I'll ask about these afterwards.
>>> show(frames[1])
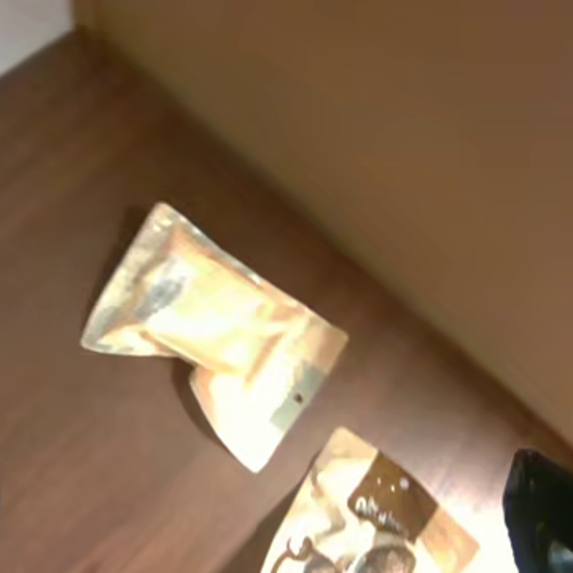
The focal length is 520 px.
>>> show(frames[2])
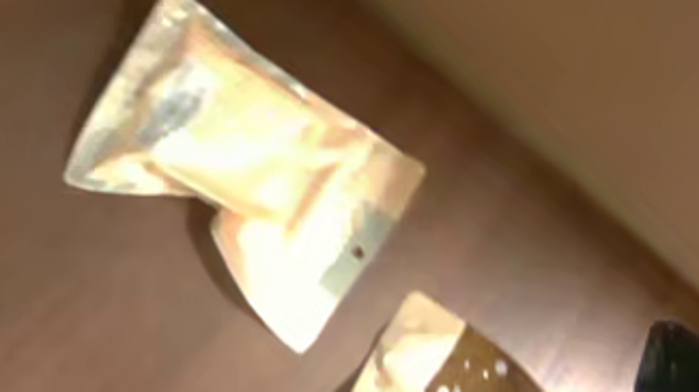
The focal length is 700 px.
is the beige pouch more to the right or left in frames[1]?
left

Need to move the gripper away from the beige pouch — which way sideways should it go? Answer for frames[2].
right

